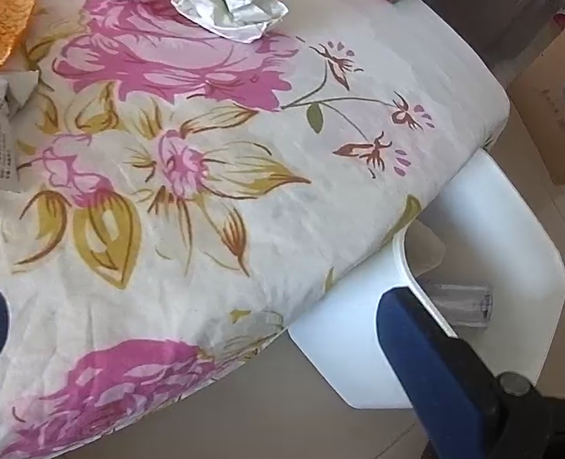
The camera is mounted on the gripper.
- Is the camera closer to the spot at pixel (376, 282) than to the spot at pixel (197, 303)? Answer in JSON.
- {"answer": false}
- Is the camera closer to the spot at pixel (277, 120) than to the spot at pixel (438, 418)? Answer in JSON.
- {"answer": false}
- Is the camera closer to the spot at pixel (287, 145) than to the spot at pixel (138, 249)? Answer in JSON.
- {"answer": false}
